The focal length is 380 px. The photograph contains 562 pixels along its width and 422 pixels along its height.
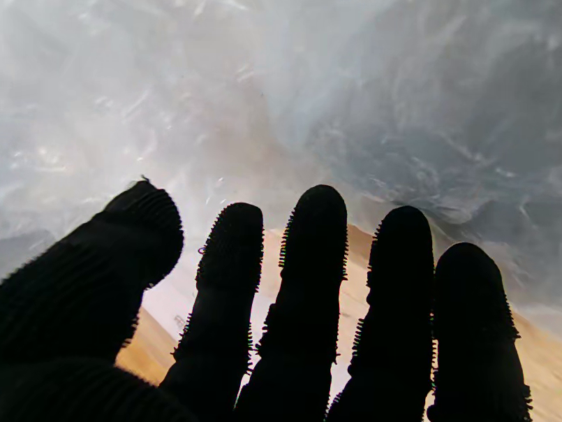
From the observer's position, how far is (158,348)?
0.481 meters

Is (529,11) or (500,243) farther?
(500,243)

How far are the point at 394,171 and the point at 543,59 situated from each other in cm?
5.2

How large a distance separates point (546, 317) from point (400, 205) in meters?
0.056

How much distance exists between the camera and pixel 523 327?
13.0 cm

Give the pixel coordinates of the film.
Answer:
(283,84)

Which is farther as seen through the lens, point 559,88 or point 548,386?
point 548,386

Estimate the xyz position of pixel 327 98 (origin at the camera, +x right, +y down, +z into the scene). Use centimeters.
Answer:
(1.4, -3.3, 11.5)

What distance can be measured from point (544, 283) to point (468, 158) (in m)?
0.045

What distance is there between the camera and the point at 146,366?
468 mm

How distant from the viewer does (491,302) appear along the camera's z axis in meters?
0.107

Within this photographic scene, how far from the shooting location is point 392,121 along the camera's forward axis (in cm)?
10.5

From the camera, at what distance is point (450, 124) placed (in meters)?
0.092

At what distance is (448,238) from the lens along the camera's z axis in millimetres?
122

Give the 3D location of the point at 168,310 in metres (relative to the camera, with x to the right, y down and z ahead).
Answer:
(-0.154, 0.136, 0.512)

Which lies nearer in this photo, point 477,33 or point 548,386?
point 477,33

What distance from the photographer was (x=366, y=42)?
3.68 inches

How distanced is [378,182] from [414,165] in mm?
16
